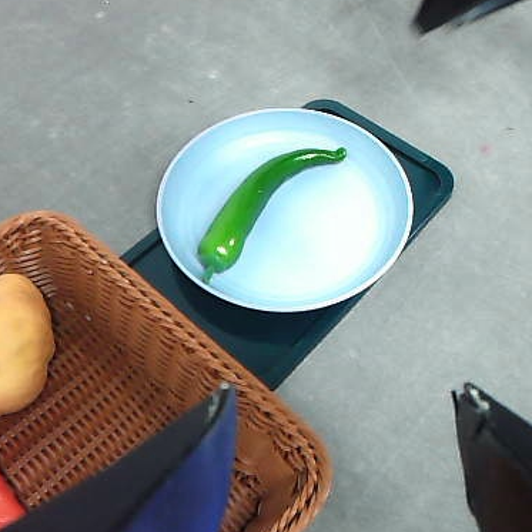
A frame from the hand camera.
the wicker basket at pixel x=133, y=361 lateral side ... Left.
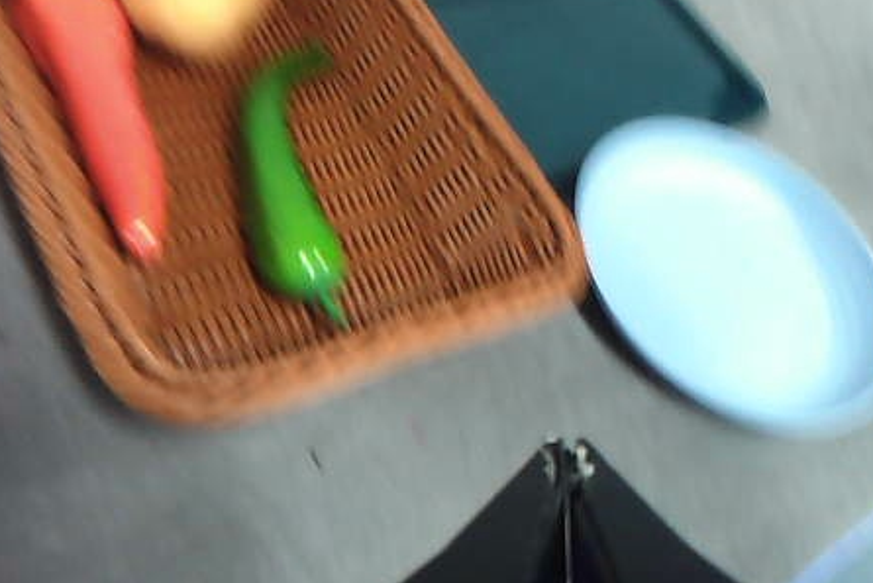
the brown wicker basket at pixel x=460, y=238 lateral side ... Left.
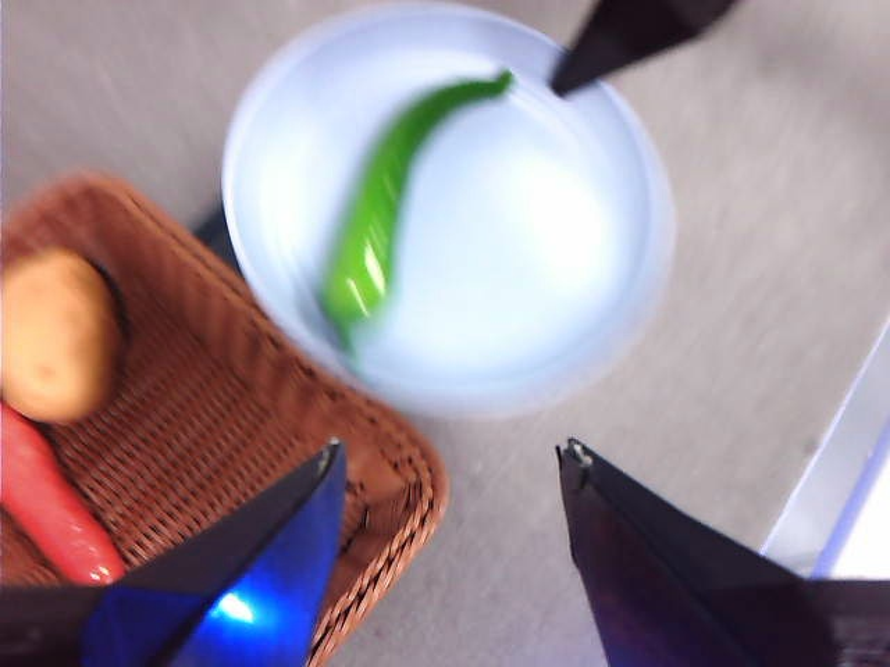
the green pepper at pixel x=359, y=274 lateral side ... Left.
